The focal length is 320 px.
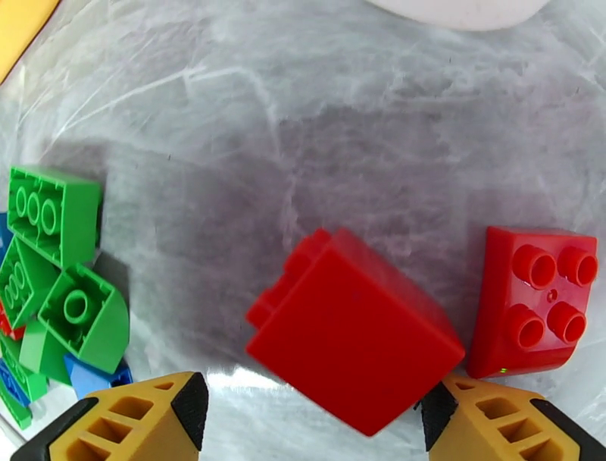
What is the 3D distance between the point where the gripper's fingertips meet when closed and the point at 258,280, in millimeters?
39

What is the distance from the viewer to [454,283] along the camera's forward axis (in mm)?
86

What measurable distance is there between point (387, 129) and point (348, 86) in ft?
0.056

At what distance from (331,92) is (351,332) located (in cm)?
6.5

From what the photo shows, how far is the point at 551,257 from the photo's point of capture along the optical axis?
0.202ft

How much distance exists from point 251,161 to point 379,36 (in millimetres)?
55

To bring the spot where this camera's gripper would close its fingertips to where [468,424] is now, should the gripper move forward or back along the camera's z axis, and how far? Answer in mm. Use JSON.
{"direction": "back", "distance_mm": 29}

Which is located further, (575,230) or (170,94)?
(170,94)

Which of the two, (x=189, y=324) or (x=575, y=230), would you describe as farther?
(x=189, y=324)

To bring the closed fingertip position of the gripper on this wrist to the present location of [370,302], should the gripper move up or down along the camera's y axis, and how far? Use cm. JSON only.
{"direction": "up", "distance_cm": 3.5}

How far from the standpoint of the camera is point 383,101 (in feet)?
0.276

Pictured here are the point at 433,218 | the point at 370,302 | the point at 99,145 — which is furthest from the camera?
the point at 99,145

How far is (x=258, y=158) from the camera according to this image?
0.093 metres

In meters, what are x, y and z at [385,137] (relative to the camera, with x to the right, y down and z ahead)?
(0.021, -0.026, 0.085)

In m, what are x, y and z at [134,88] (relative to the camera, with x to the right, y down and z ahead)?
(-0.068, -0.056, 0.100)

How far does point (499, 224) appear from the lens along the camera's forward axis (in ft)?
0.268

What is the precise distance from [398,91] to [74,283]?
14.2 centimetres

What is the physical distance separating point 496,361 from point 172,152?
12.0cm

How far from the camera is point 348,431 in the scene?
0.100 metres

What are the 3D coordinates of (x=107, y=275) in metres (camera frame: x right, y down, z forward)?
(-0.085, 0.018, 0.113)

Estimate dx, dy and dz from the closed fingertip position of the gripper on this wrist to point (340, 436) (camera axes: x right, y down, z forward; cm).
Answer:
(0.9, 2.7, 1.1)

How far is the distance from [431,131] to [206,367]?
0.110 metres

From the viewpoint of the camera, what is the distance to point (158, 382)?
7.8 cm

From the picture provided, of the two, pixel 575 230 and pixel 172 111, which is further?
pixel 172 111

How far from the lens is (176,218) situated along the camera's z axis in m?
0.102

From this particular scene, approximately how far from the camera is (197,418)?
78 mm

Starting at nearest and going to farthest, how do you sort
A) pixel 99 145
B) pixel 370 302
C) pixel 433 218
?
pixel 370 302, pixel 433 218, pixel 99 145
